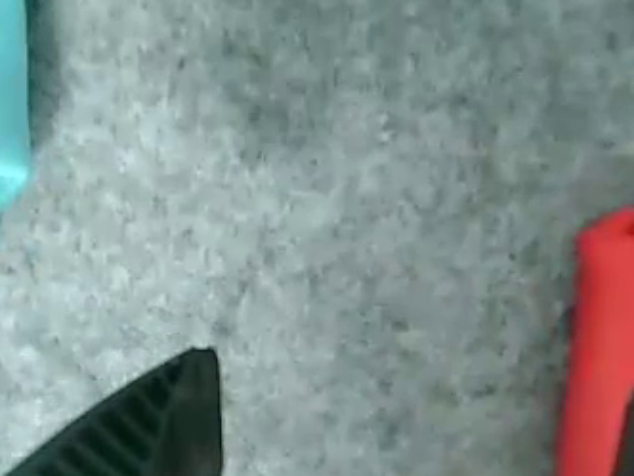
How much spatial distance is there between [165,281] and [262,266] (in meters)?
0.019

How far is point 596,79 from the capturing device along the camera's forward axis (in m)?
0.160

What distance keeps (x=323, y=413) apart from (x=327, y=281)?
3.0 centimetres

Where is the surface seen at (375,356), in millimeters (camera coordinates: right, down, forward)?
(12, 24, 180)

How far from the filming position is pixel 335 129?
16.0 centimetres

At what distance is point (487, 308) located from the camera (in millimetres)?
178

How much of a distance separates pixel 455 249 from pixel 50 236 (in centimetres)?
7.8

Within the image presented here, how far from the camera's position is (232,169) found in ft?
0.531

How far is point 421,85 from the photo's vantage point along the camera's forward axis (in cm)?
15.9

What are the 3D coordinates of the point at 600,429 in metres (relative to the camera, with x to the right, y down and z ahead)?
(0.056, 0.038, 0.178)

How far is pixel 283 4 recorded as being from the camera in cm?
15.1

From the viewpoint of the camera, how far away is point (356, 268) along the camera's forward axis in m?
0.172

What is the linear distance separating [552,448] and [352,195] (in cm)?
7.3

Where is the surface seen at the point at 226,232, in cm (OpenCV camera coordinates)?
(-1.7, -0.1, 16.6)

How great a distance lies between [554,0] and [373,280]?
0.200ft

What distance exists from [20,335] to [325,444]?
6.8 centimetres

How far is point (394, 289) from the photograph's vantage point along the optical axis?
17.4cm

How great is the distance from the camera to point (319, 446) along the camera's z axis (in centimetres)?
18.7
